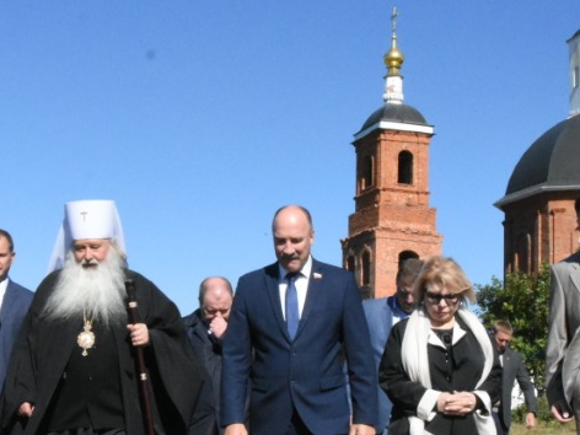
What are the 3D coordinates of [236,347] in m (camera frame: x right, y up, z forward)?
(-0.30, -0.73, 6.82)

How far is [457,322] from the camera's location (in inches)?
272

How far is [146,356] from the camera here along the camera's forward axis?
285 inches

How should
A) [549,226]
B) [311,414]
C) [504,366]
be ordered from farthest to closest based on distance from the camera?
[549,226] → [504,366] → [311,414]

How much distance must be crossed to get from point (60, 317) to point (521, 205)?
57337mm

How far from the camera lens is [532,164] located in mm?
62908

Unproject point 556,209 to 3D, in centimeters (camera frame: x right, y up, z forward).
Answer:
(1289, 36, 6008)

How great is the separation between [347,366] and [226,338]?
2.27 feet

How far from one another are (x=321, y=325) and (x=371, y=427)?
61 cm

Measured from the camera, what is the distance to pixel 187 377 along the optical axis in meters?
7.24

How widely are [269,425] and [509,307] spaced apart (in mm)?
48185

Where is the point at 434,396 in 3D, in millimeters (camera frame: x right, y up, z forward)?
(772, -961, 6581)

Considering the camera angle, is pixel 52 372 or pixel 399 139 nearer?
pixel 52 372

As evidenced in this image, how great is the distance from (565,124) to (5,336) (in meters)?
58.3

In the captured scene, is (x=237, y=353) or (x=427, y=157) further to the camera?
(x=427, y=157)

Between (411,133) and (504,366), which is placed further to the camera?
(411,133)

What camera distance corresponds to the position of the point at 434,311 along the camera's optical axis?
6.73 metres

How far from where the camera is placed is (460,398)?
21.5 ft

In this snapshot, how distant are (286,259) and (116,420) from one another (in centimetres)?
142

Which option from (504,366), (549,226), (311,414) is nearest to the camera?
(311,414)

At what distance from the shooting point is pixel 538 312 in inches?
2094

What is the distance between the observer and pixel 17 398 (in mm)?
6978

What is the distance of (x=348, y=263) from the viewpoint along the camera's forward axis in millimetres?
68585
